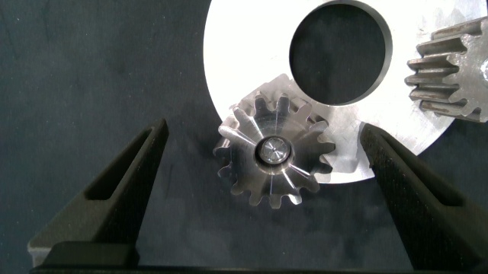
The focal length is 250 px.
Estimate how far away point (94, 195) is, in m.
0.08
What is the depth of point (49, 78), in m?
0.14
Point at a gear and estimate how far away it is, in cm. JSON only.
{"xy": [450, 79], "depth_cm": 9.9}
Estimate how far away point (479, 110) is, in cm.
10.1
